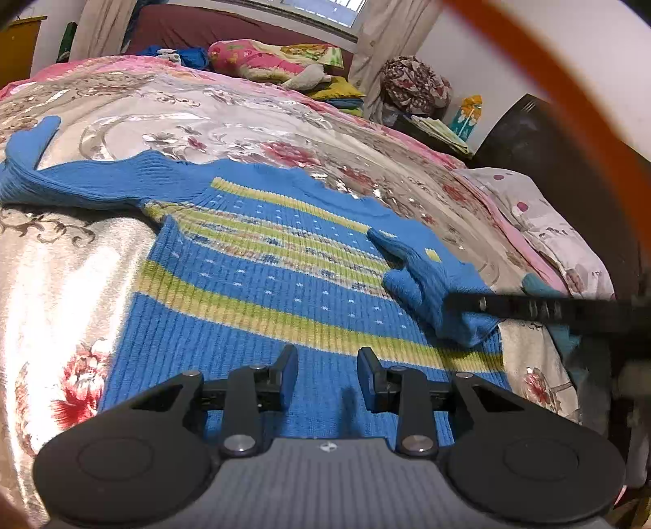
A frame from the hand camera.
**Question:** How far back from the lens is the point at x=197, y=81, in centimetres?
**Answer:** 63.4 centimetres

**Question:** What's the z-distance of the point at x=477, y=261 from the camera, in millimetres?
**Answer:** 469 millimetres

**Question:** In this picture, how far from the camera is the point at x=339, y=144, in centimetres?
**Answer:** 60.4 centimetres

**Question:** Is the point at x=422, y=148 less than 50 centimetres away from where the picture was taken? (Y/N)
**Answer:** N

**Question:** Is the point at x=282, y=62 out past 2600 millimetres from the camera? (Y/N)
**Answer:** N

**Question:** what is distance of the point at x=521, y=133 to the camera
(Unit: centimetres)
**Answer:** 117.4 centimetres

